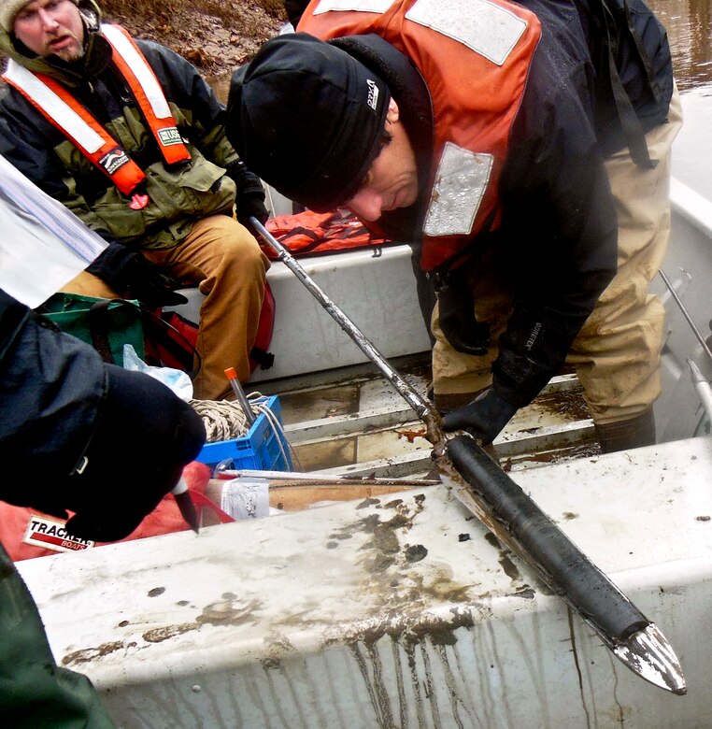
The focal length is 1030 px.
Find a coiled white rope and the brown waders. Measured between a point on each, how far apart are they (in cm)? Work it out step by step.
Coiled white rope: pixel (237, 421), depth ~ 246.3 cm
Brown waders: pixel (612, 320), depth ~ 215.0 cm
Offset in the image plane ~ 84.6 cm
Depth offset = 246.3 - 215.0 = 31.3 cm
Total distance = sqrt(offset in the image plane**2 + depth offset**2) = sqrt(84.6**2 + 31.3**2) = 90.2 cm
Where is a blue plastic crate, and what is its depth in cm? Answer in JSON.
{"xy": [253, 446], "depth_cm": 239.0}
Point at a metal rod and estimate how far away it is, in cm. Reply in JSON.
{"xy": [523, 521], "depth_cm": 167.1}
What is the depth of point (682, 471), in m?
1.75
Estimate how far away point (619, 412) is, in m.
2.22
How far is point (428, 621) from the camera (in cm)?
161.7
